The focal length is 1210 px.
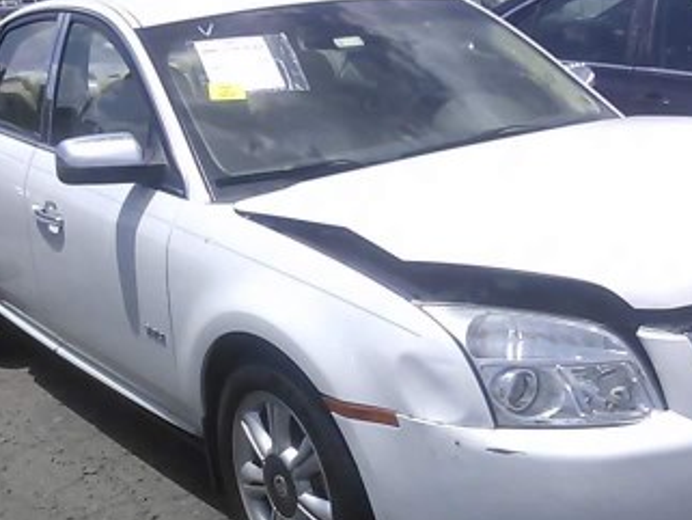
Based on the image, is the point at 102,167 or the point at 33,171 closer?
the point at 102,167

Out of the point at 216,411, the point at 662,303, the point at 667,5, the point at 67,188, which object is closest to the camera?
the point at 662,303

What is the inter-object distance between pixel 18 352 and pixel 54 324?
1.42 metres

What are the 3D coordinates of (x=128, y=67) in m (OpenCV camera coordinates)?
(-0.72, -0.63, 4.08)

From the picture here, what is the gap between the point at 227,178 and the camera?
3.64 meters

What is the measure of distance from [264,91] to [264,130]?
0.15 meters

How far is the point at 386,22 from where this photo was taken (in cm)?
429

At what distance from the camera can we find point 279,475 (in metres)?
3.30

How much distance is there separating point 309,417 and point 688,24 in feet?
12.9

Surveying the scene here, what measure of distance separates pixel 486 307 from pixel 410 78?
147cm

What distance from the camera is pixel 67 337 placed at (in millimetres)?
4586

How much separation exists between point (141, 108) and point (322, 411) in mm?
1459

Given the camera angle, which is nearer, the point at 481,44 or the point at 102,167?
the point at 102,167

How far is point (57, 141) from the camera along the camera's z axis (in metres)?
4.57

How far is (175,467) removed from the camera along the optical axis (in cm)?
449

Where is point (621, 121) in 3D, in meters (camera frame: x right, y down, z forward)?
(0.95, -0.47, 4.18)

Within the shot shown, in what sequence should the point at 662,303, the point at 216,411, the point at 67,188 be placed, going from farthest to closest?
the point at 67,188
the point at 216,411
the point at 662,303

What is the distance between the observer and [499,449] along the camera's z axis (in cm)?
268

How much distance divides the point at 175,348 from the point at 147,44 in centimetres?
104

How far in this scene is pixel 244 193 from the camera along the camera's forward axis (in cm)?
358

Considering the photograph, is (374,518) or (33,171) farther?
(33,171)

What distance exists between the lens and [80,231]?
4.18 metres

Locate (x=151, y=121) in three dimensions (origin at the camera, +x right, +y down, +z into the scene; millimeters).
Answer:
(-613, -434, 3888)
